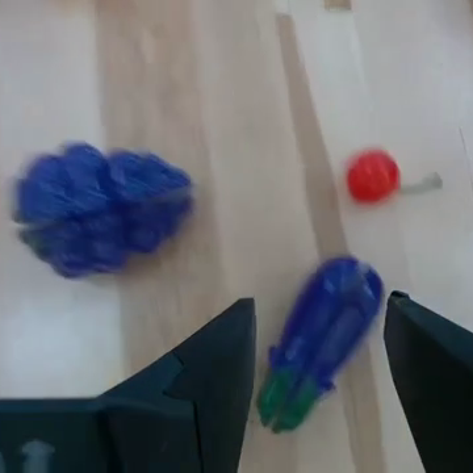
Does the red cherry at 372,170 measure less than 1 centimetre from side to side?
Answer:
no
Compared to 5 centimetres, is the purple toy eggplant at 340,300 wider?
Answer:
no
So how long's the purple toy eggplant at 340,300 in cm?
Answer:
approximately 7.4 centimetres
Camera distance of the red cherry at 372,170 in cm?
Answer:
approximately 19.4 centimetres
